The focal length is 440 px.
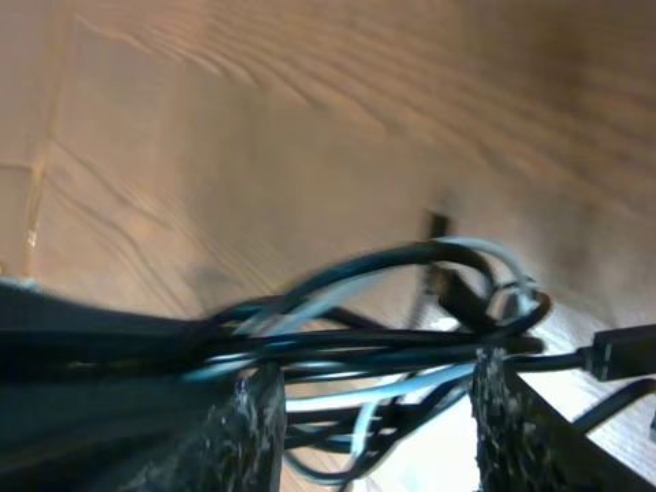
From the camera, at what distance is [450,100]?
0.964 ft

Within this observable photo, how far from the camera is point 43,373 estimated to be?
10.0 centimetres

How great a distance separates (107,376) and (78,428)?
14 millimetres

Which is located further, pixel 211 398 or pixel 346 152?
pixel 346 152

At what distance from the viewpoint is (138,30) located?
58.7 centimetres

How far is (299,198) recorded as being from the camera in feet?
1.280

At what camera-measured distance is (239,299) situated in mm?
447

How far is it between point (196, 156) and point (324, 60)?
7.79 inches

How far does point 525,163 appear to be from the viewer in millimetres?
260

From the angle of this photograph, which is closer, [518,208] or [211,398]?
[211,398]

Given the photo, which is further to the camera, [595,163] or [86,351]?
[595,163]

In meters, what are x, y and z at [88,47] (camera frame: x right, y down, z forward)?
(-0.355, -0.297, 0.689)

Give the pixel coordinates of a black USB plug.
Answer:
(652, 347)

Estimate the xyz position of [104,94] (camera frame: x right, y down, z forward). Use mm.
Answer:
(-314, -214, 653)

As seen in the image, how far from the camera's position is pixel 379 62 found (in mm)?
333

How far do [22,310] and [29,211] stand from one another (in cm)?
87.9

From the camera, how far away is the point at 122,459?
9.5 cm

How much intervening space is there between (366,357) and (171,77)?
511 mm
